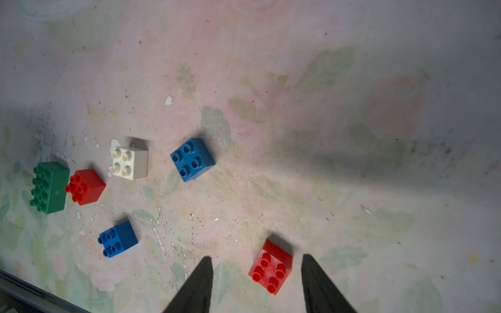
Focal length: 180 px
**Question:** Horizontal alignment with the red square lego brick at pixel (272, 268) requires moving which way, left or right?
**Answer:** Right

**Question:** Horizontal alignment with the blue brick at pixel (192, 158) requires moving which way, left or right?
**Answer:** Left

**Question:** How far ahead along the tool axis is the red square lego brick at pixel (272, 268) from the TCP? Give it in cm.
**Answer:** 4.5 centimeters

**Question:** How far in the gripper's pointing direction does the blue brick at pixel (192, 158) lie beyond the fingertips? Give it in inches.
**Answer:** 3.9 inches

